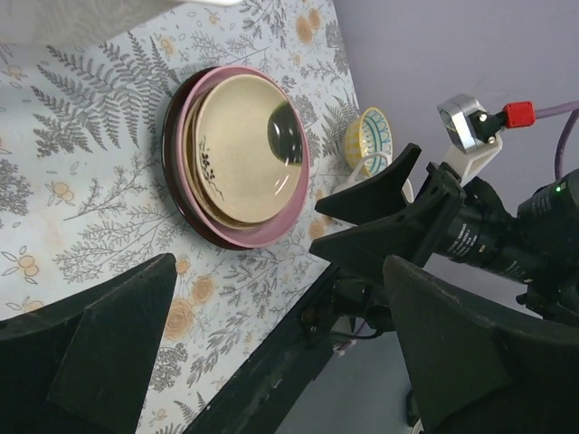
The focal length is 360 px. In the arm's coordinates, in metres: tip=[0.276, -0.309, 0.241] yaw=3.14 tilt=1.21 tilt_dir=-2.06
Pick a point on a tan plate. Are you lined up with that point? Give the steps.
Tan plate: pixel (250, 183)
Spot straight below the gripper: (71, 256)
Offset right in the image ≈ 0.155 m
Offset up in the image ≈ 0.079 m
Image right, in the arm's axes = (cos(yaw), sin(yaw)) = (cos(3.14), sin(3.14)) = (-1.000, 0.002)
Image up, in the arm's axes = (-sin(yaw), cos(yaw)) = (-0.002, -1.000)
Move = offset right × image right + offset up × image up = 0.155 × (-1.000, 0.002) + 0.079 × (-0.002, -1.000) = (-0.155, -0.079) m
Goal = tip + move = (0.276, -0.309) + (-0.155, -0.079) = (0.121, -0.388) m
Length of the move = √((-0.155)² + (-0.079)²) = 0.174 m
Lined up (within 0.02 m)? 0.174 ≥ 0.02, so no
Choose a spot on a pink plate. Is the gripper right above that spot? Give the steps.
Pink plate: pixel (268, 232)
Spot straight below the gripper: (71, 256)
Offset right in the image ≈ 0.194 m
Offset up in the image ≈ 0.028 m
Image right, in the arm's axes = (cos(yaw), sin(yaw)) = (cos(3.14), sin(3.14)) = (-1.000, 0.002)
Image up, in the arm's axes = (-sin(yaw), cos(yaw)) = (-0.002, -1.000)
Move = offset right × image right + offset up × image up = 0.194 × (-1.000, 0.002) + 0.028 × (-0.002, -1.000) = (-0.194, -0.028) m
Goal = tip + move = (0.276, -0.309) + (-0.194, -0.028) = (0.082, -0.337) m
Length of the move = √((-0.194)² + (-0.028)²) = 0.196 m
Lined up (within 0.02 m)? 0.196 ≥ 0.02, so no
